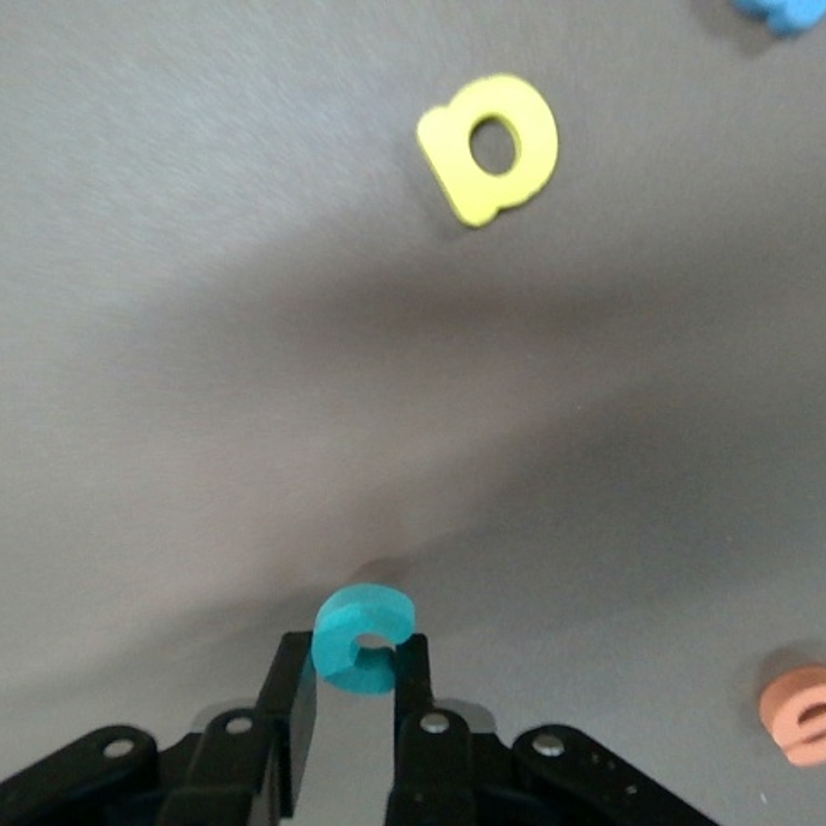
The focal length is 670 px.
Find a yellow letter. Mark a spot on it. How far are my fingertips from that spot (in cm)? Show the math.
Where the fingertips would meet: at (352, 672), depth ≈ 16.4 cm
Yellow letter: at (505, 98), depth ≈ 13.0 cm
Ahead = object depth − fingertip depth = 13.0 − 16.4 = -3.4 cm
Right of the fingertips ≈ 3.2 cm
Down from the fingertips ≈ -12.5 cm
Straight-line distance = √(ahead² + right² + down²) = √((-3.4)² + 3.2² + (-12.5)²) = 13.3 cm
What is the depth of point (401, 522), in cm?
16.3
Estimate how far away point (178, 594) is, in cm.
16.8
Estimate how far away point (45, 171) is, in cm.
13.8
